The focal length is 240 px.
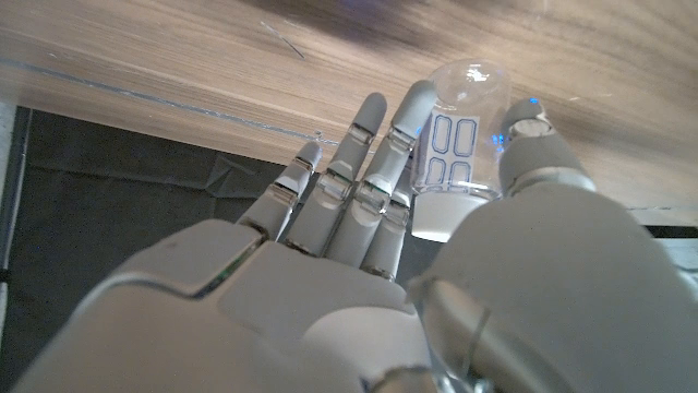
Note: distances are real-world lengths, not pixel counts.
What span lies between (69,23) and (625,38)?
397 mm

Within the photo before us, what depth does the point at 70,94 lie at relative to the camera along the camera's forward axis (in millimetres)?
371

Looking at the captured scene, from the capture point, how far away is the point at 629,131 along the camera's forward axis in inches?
8.78

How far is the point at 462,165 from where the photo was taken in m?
0.11

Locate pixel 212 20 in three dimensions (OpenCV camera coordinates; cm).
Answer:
(-10.0, -12.1, 17.2)

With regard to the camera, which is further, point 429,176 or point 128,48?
point 128,48

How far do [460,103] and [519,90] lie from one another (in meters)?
0.12

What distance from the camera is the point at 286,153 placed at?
1.632 feet

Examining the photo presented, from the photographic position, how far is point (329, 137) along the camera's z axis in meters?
0.36

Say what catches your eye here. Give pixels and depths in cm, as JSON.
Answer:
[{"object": "bottle", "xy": [456, 142], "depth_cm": 11.1}]

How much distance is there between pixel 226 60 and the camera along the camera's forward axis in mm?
217

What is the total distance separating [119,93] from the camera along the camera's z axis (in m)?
0.33

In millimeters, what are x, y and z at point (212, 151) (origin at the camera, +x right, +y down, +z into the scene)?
(-346, -121, 593)

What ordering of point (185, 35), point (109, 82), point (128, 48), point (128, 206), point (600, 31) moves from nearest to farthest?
point (600, 31) → point (185, 35) → point (128, 48) → point (109, 82) → point (128, 206)

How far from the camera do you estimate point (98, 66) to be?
0.27 metres

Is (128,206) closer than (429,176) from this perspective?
No

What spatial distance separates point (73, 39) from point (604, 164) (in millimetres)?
582

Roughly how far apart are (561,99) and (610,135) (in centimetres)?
9.4
